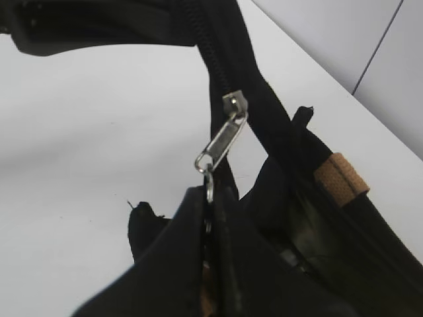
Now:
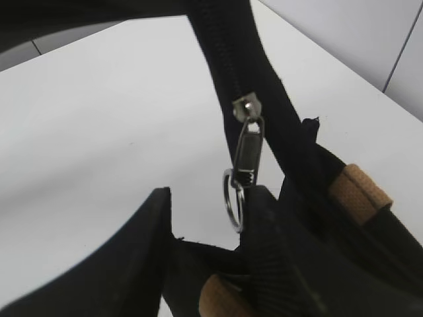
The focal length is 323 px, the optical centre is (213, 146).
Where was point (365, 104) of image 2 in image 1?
[335, 103]
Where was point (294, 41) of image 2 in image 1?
[274, 38]
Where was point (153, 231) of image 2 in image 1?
on the gripper
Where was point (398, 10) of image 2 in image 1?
[374, 19]
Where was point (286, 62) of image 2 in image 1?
[266, 57]
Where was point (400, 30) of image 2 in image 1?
[373, 38]
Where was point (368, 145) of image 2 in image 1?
[336, 142]
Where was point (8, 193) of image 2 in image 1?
out of view
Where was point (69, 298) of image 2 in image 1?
on the gripper
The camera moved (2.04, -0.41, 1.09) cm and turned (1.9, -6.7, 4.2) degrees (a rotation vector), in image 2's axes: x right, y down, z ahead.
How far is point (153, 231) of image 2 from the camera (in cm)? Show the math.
In image 1: it moves with the camera, so can't triangulate
Depth by eye: about 8.7 cm
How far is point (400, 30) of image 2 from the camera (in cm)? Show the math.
In image 1: (373, 38)
Lens distortion: small
Corrected for the turn = (373, 38) rotated by (-1.9, 6.7, -4.2) degrees = (412, 30)
Parallax in x = 412 - 400 = 12 px
Pixels from centre = 412 - 213 = 199 px
Depth = (focal length * move right - pixels from centre * move ahead) / parallax = (323 * 2.04 - 199 * 1.09) / 12 = (658.92 - 216.91) / 12 = 442.01 / 12 = 36.8 cm
